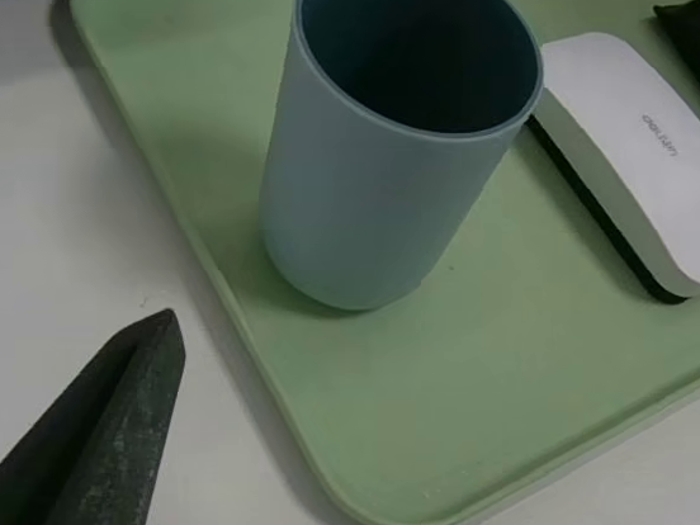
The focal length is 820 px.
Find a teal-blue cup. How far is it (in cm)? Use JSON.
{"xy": [412, 52], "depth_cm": 26.5}
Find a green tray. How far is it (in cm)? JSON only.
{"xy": [452, 391], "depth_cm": 29.8}
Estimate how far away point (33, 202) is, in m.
0.287
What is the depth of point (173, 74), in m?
0.326
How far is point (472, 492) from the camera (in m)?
0.284
